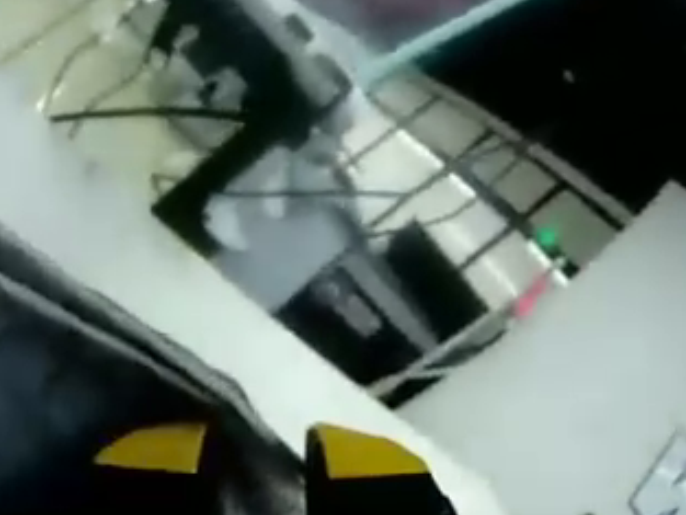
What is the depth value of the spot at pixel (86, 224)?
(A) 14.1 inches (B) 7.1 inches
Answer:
B
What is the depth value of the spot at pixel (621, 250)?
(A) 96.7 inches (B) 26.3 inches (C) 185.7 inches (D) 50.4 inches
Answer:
A
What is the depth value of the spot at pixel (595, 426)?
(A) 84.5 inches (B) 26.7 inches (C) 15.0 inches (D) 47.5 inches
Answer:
A
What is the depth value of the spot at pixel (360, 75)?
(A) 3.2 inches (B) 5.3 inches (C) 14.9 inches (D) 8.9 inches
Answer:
D
